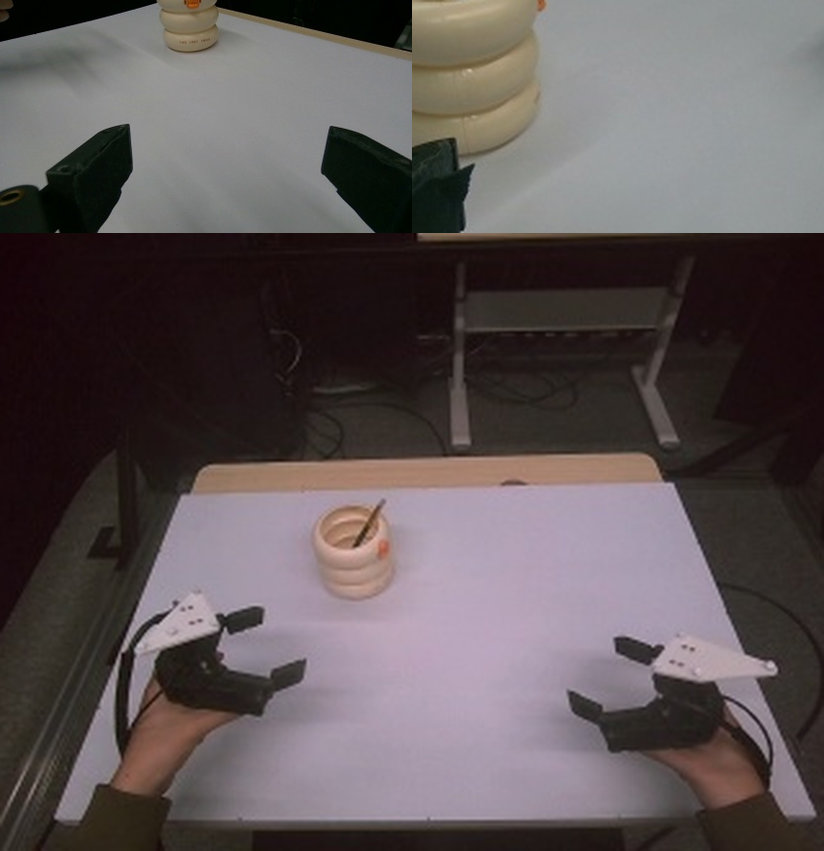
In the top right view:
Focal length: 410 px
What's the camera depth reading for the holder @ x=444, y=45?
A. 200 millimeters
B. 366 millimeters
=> A.
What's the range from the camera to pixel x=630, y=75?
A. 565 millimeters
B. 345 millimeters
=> B.
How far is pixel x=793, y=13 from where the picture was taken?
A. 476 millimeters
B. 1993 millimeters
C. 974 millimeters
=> A.
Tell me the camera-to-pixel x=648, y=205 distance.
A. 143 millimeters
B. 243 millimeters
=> B.
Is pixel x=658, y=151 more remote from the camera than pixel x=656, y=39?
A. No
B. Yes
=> A.
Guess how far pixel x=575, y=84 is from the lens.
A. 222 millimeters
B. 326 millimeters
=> B.
